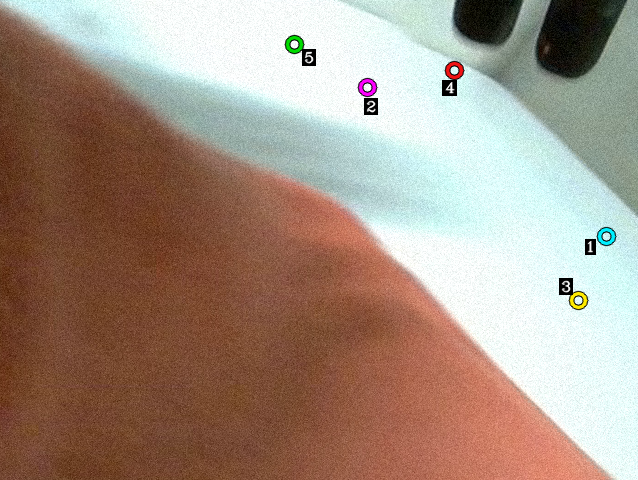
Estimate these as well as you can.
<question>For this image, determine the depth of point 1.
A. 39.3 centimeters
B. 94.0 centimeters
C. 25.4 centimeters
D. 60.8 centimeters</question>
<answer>D</answer>
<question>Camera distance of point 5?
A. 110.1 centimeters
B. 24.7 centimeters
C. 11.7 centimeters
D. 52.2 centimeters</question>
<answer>D</answer>
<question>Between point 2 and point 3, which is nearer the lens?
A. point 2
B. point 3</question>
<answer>B</answer>
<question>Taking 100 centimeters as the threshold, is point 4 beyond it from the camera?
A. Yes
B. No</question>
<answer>B</answer>
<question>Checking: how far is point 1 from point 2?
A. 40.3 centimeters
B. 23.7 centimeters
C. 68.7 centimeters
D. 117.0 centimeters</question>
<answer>B</answer>
